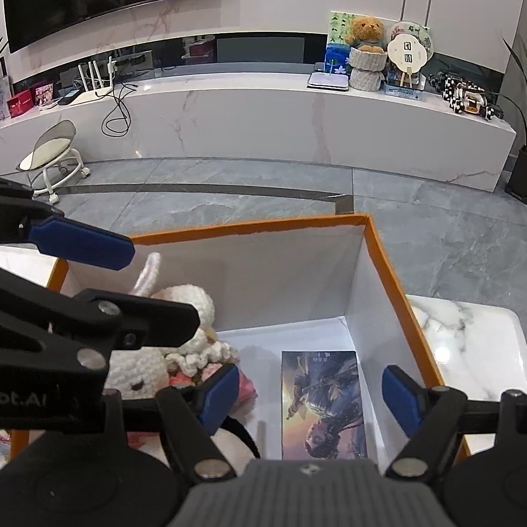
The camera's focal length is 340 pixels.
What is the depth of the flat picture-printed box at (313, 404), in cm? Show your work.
Physical size ≈ 5.6 cm
Edges: (282, 405), (362, 404)
Apparent size = √((362 − 282)² + (405 − 404)²) = 80 px
Depth = focal length × physical size / apparent size = 340 × 5.6 / 80 = 23.8 cm
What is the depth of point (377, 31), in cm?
95.6
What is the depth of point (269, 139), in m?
1.20
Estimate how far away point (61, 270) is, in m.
0.18
